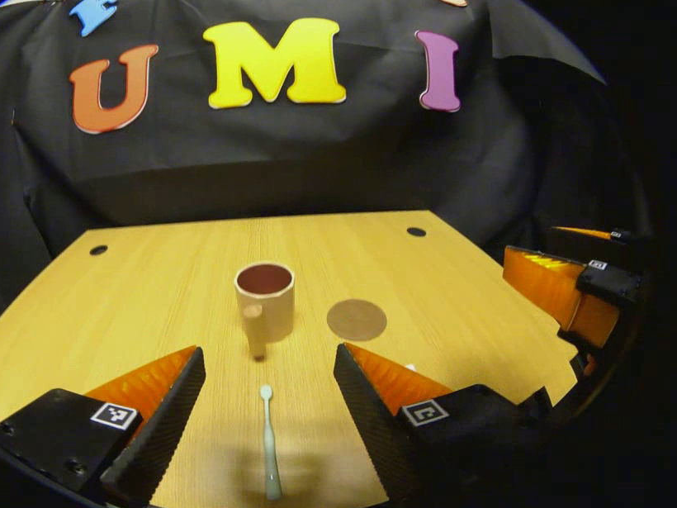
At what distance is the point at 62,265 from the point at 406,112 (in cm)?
90.9

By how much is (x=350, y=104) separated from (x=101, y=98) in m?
0.60

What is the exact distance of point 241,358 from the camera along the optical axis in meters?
0.27

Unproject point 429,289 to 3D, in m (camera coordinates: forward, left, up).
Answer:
(0.414, -0.152, -0.065)

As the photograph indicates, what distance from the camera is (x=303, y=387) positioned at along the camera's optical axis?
0.24 m

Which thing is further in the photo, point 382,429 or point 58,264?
point 58,264

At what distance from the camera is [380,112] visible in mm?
540

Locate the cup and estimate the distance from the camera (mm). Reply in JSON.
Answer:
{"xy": [265, 301], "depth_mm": 252}

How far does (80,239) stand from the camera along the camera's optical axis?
43.2 cm

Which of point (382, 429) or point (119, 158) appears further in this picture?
point (119, 158)

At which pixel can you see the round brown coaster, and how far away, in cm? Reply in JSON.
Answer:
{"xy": [357, 320], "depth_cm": 34.3}

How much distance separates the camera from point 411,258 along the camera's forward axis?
1.631ft

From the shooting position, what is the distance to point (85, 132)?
341 mm

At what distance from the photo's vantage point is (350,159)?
23.12 inches

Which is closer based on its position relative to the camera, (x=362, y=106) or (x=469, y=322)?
(x=469, y=322)

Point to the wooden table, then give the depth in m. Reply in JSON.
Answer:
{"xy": [143, 296], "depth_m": 0.320}

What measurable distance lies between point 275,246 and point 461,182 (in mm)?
556

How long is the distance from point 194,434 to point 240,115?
0.62 m

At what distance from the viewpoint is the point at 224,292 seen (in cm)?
36.2

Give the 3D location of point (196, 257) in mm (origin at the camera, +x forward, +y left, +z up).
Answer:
(436, 259, -9)
